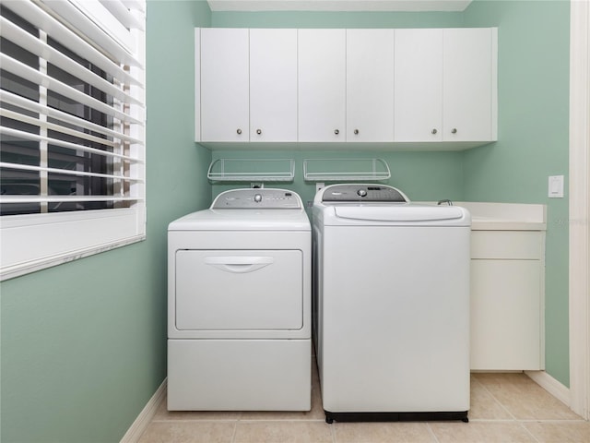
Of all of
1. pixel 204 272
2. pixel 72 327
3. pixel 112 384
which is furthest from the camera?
pixel 204 272

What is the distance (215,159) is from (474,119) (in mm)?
1858

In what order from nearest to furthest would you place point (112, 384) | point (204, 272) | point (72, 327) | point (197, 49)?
point (72, 327) → point (112, 384) → point (204, 272) → point (197, 49)

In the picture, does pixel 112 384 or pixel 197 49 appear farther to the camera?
pixel 197 49

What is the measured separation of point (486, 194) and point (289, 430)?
6.28ft

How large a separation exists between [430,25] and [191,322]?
8.76 feet

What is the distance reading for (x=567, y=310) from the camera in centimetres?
152

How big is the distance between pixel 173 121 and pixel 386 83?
137 centimetres

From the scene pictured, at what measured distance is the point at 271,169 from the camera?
2418 mm

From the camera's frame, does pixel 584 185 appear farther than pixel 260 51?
No

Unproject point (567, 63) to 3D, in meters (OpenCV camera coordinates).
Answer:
(1.32, -0.77, 1.49)

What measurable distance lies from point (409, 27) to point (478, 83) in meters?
0.75

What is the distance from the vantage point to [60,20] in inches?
36.9

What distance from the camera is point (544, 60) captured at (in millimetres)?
1629

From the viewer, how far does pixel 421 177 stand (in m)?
2.43

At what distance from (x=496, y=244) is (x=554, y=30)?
111 cm

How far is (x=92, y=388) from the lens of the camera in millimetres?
1027

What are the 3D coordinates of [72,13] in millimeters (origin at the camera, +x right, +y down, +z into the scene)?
(-637, -594, 880)

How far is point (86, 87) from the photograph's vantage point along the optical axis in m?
1.14

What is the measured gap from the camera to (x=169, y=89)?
1.59 metres

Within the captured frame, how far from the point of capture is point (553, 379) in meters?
1.60

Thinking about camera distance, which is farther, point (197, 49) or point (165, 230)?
point (197, 49)

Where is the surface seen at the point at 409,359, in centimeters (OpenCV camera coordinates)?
(52, 62, 138)
